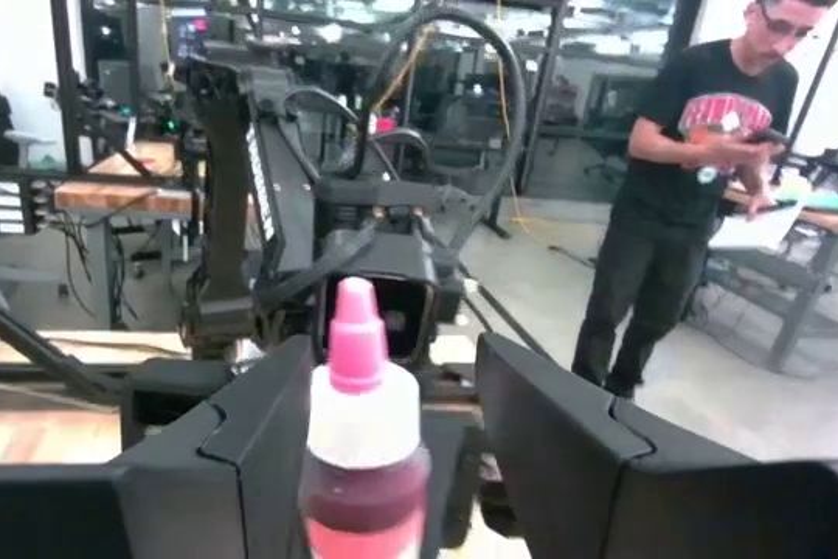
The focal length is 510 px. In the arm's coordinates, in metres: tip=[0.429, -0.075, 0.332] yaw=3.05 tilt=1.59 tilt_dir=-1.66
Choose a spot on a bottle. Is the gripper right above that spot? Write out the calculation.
Bottle: pixel (365, 468)
Going straight down, the gripper lands at: (398, 437)
Error right in the picture ≈ -0.007 m
Error up in the picture ≈ -0.004 m
Picture right, in the arm's axes = (cos(yaw), sin(yaw)) = (cos(3.05), sin(3.05)) = (-0.996, 0.091)
Picture up, in the arm's axes = (-sin(yaw), cos(yaw)) = (-0.091, -0.996)
Move = error right * picture right + error up * picture up = -0.007 * (-0.996, 0.091) + (-0.004) * (-0.091, -0.996) = (0.007, 0.003) m
Goal = tip + move = (0.429, -0.075) + (0.007, 0.003) = (0.436, -0.072) m
Length of the move = sqrt(0.007^2 + 0.003^2) = 0.008 m
Lined up (within 0.02 m)? 0.008 < 0.02, so yes
